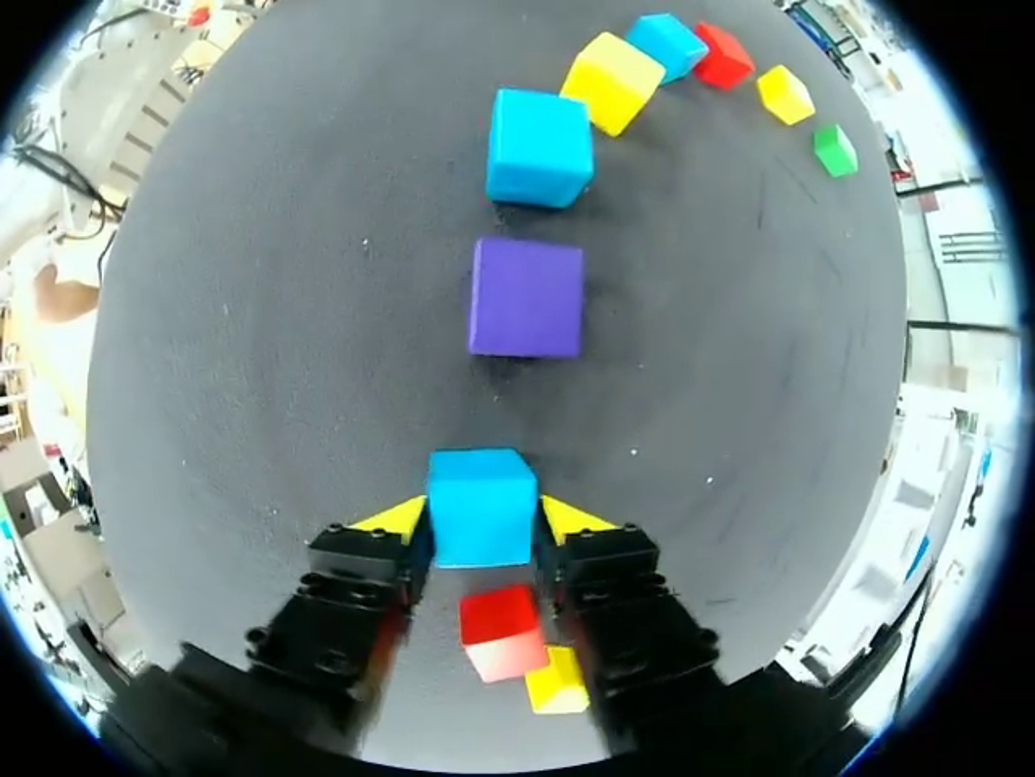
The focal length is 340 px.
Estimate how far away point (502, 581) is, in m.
0.12
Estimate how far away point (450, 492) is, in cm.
8.8
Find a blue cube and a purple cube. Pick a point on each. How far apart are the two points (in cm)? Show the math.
Blue cube: pixel (540, 136), depth ≈ 8.1 cm
Purple cube: pixel (526, 287), depth ≈ 8.4 cm
Offset in the image plane ≈ 4.7 cm
Depth offset = 8.4 - 8.1 = 0.3 cm
Total distance = sqrt(offset in the image plane^2 + depth offset^2) = sqrt(4.7^2 + 0.3^2) = 4.7 cm
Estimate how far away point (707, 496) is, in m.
0.13
